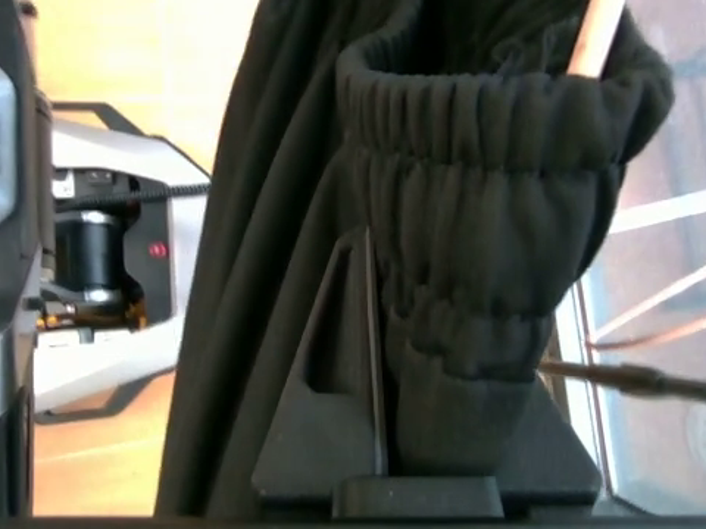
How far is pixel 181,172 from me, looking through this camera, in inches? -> 36.2 inches.
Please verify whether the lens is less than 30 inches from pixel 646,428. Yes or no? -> No.
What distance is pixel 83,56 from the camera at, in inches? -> 44.0 inches.
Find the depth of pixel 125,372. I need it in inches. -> 32.5 inches.
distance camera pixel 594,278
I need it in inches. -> 50.0 inches.
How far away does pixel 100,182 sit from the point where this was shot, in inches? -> 36.0 inches.
